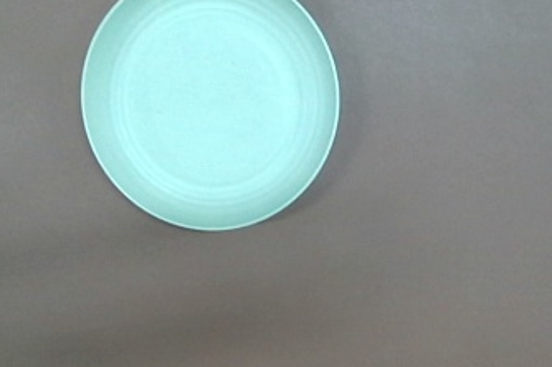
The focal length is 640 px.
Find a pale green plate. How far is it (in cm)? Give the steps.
Pixel: (210, 96)
Edges: (81, 97), (337, 97)
Apparent span = 337 - 81 = 256 px
Real span: about 22.4 cm
Distance = focal length * real span / apparent span = 640 * 22.4 / 256 = 56.0 cm
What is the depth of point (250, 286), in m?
0.615
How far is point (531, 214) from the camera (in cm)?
59.0
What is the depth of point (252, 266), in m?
0.610
